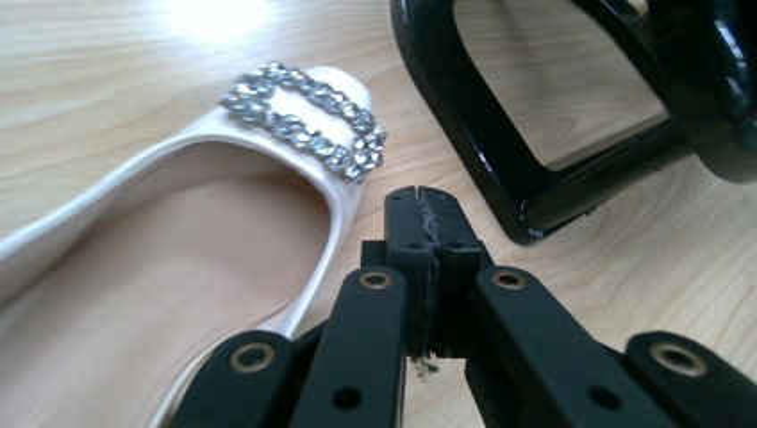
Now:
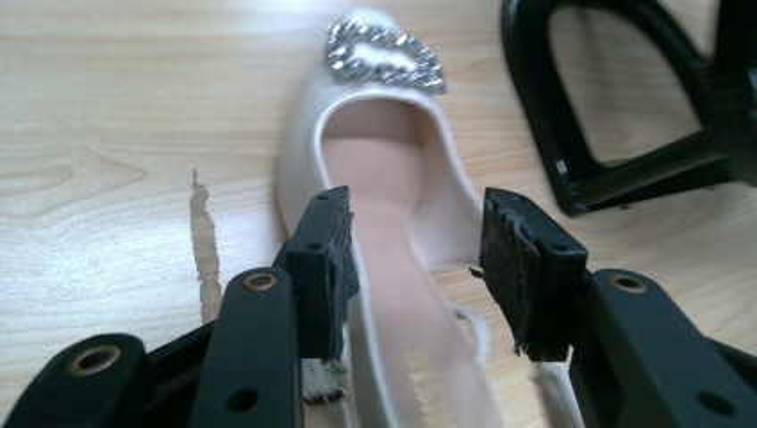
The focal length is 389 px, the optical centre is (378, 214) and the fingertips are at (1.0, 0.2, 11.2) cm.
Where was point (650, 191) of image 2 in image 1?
[615, 185]
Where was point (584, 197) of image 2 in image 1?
[536, 220]
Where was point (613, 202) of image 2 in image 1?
[574, 217]
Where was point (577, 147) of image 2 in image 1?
[515, 157]
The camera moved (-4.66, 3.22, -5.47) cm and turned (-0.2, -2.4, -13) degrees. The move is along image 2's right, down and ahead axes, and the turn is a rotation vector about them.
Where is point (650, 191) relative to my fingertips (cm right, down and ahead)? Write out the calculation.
In image 1: (615, 185)
Lens distortion: small
Without the rotation = (615, 185) rotated by (0.2, 2.4, 13) degrees = (638, 240)
Parallax in y = 240 - 191 = 49 px
Pixels from centre = 240 - 214 = 26 px
Depth = (focal length * move down - pixels from centre * move ahead) / parallax = (389 * 3.22 - 26 * (-5.47)) / 49 = (1252.58 - (-142.22)) / 49 = 1394.8 / 49 = 28.5 cm
Right of the camera ≈ 20.2 cm
Down from the camera ≈ -1.7 cm
From the fingertips = (right, down, depth) - fingertips = (20.2, -1.7, 28.5) - (1.0, 0.2, 11.2) = (19.2, -1.9, 17.3) cm
Between the fingers? no
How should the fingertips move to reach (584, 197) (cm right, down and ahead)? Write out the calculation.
In image 1: (536, 220)
Lens distortion: small
Without the rotation = (536, 220) rotated by (0.2, 2.4, 13) degrees = (550, 257)
Parallax in y = 257 - 197 = 60 px
Pixels from centre = 257 - 214 = 43 px
Depth = (focal length * move down - pixels from centre * move ahead) / parallax = (389 * 3.22 - 43 * (-5.47)) / 60 = (1252.58 - (-235.21)) / 60 = 1487.79 / 60 = 24.8 cm
Right of the camera = (x - centre x) * depth / focal length = (584 - 378) * 24.8 / 389 = 13.1 cm
Down from the camera = (y - centre y) * depth / focal length = (197 - 214) * 24.8 / 389 = -1.1 cm
From the fingertips = (right, down, depth) - fingertips = (13.1, -1.1, 24.8) - (1.0, 0.2, 11.2) = (12.1, -1.3, 13.6) cm
Between the fingers? no
